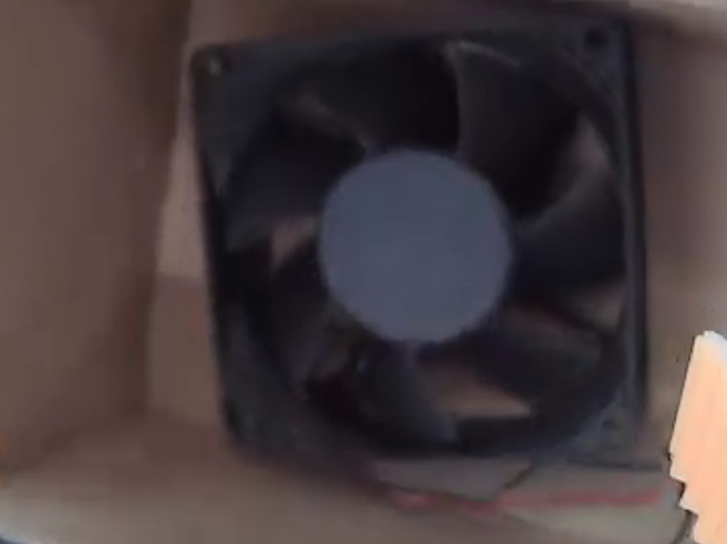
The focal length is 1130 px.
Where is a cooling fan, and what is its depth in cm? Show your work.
Location: (423, 208)
Opposite edges: (409, 35), (446, 467)
Size in the image = sqrt((446 - 409)**2 + (467 - 35)**2) = 434 px
Real size ~ 9.6 cm
Distance = focal length * real size / size in the image = 1130 * 9.6 / 434 = 25.0 cm
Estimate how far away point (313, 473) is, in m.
0.27
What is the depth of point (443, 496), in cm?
25.8
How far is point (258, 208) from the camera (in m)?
0.24
